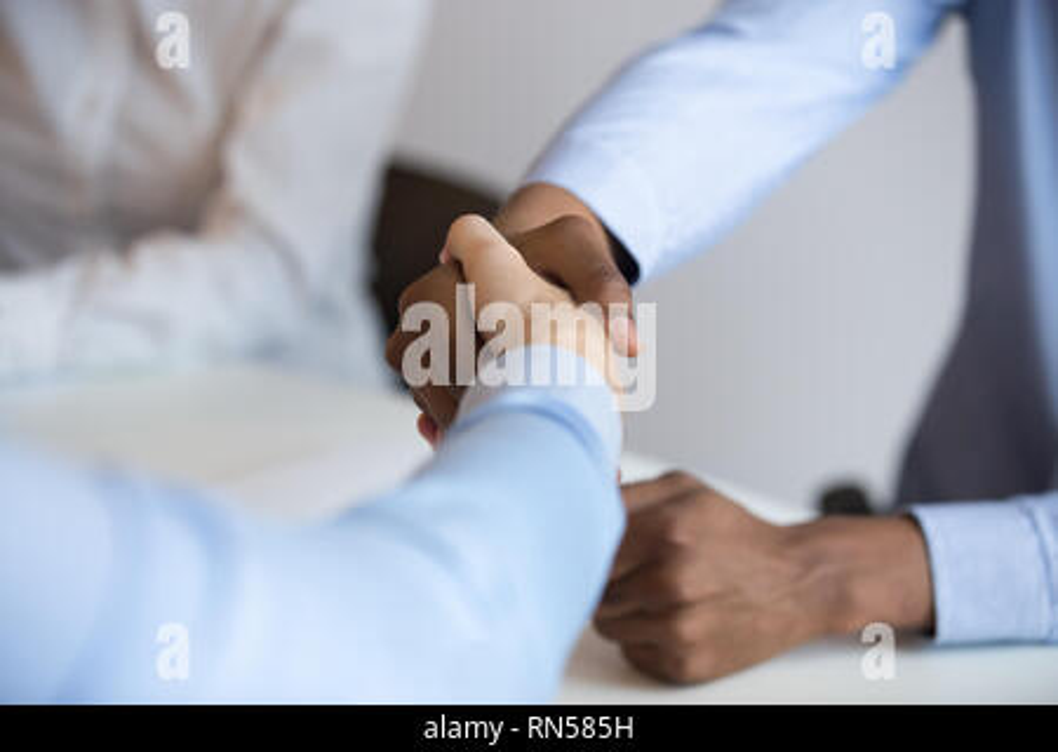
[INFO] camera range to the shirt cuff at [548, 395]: 102.5cm
